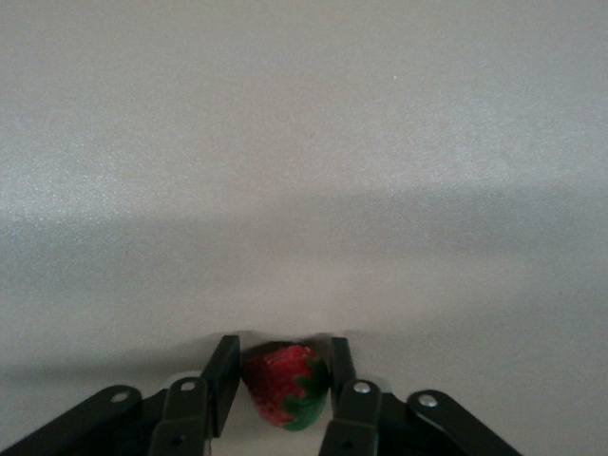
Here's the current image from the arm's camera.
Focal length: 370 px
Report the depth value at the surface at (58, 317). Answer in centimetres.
approximately 15.2 centimetres

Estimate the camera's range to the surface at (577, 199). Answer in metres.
approximately 0.161 metres

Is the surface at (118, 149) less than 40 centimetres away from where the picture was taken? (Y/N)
Y

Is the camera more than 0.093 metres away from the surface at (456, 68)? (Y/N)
Y

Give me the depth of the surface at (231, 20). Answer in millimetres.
approximately 147 millimetres

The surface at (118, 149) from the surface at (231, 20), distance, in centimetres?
approximately 6.9 centimetres

